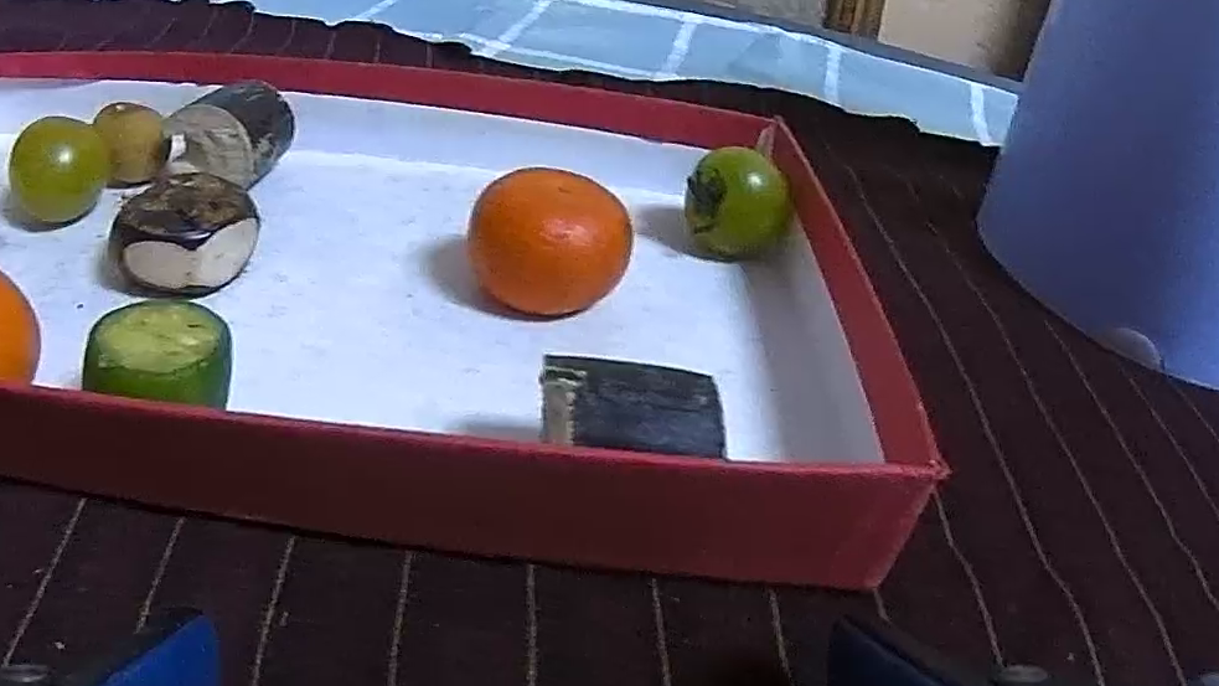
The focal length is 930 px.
### After turning the image 90 degrees clockwise, is the small green fruit at (738, 201) above or below the smaller orange at (549, 241)?
below

### If the small green fruit at (738, 201) were slid straight toward the smaller orange at (549, 241), would it move left or right across the image?
left

